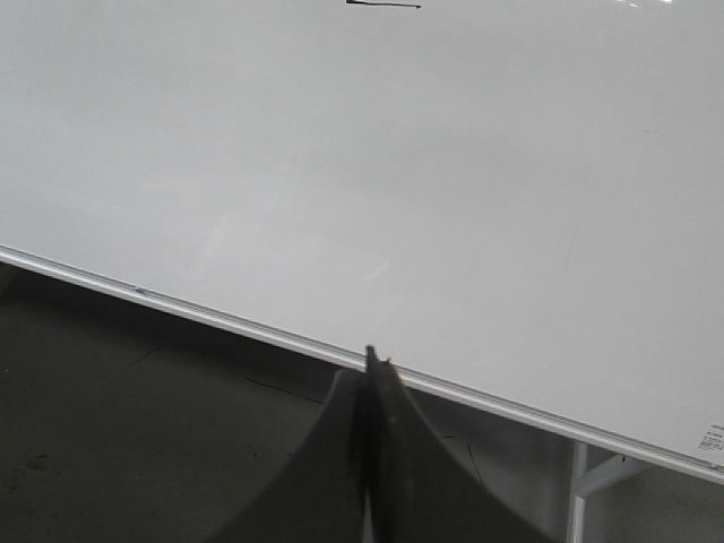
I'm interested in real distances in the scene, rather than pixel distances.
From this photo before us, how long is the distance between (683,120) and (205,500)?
3.436 ft

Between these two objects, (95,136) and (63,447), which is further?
(63,447)

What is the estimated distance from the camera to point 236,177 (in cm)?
45.1

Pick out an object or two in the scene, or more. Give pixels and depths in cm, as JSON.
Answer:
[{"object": "frame strip", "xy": [226, 318], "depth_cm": 51.5}, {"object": "dark floor", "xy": [136, 440], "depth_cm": 114.6}, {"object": "white stand leg", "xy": [579, 498], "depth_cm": 103.2}]

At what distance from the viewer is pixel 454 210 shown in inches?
16.64

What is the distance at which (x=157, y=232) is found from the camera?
1.613ft

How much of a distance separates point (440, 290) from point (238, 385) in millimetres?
871

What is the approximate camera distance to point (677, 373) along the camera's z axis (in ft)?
1.44

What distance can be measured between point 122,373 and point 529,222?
1.07 m

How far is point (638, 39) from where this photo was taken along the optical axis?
0.35m

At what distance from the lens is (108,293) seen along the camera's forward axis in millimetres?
527

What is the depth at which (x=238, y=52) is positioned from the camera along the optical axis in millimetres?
407

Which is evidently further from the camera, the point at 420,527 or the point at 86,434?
the point at 86,434

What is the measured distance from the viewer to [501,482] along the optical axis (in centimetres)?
112.9

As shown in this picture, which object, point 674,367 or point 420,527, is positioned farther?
point 674,367

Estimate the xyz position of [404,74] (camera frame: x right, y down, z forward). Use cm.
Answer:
(3.2, -12.8, 38.8)

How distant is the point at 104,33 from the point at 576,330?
0.43 meters

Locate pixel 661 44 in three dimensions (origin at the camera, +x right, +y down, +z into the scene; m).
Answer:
(0.188, -0.133, 0.349)
